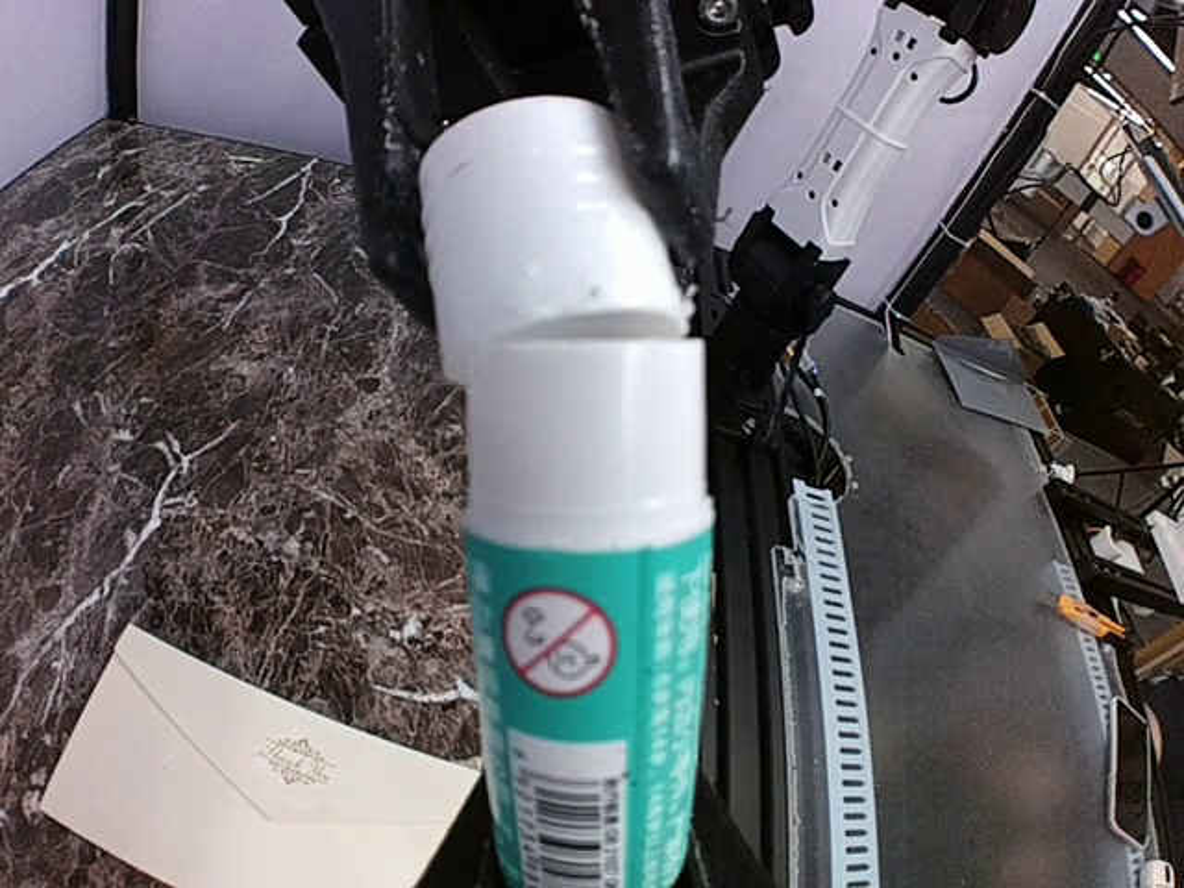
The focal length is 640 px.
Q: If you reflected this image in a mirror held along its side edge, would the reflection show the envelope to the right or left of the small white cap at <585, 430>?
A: Right.
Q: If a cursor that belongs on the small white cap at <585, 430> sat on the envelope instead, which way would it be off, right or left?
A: Left.
